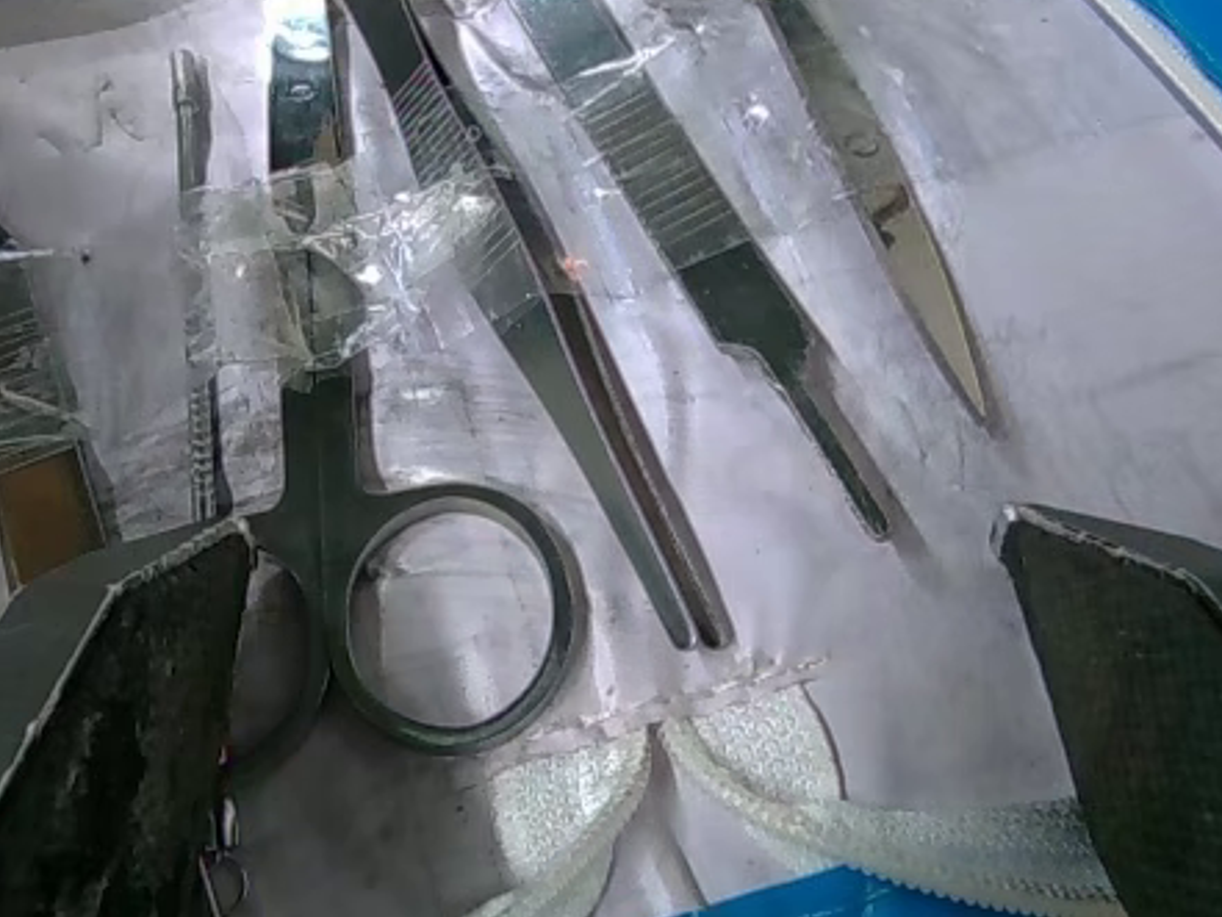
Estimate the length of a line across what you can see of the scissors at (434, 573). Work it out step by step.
True span ~ 2.8 cm
Edge pixels: (278, 563), (579, 584)
Span in pixels = sqrt((579 - 278)**2 + (584 - 563)**2) = 302 px
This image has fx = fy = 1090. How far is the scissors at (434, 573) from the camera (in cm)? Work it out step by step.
Depth = focal length * true span / span in pixels = 1090 * 2.8 / 302 = 10.1 cm
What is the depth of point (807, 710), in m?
0.09
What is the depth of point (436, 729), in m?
0.09
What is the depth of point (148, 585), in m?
0.08
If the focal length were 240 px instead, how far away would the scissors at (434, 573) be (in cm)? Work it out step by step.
Depth = focal length * true span / span in pixels = 240 * 2.8 / 302 = 2.2 cm
